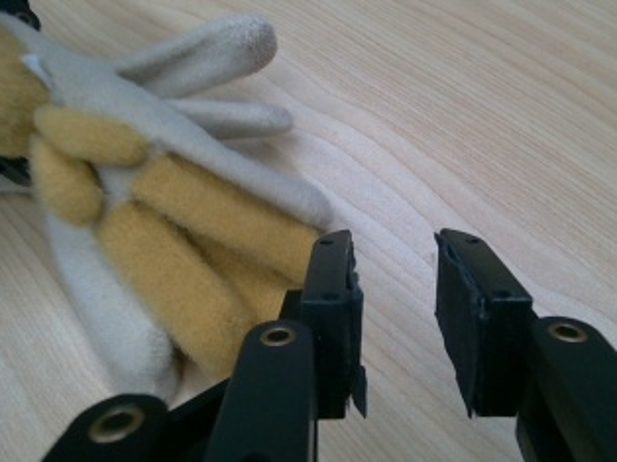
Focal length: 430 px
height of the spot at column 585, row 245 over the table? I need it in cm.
~0.0 cm
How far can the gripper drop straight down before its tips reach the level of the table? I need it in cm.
~5.4 cm
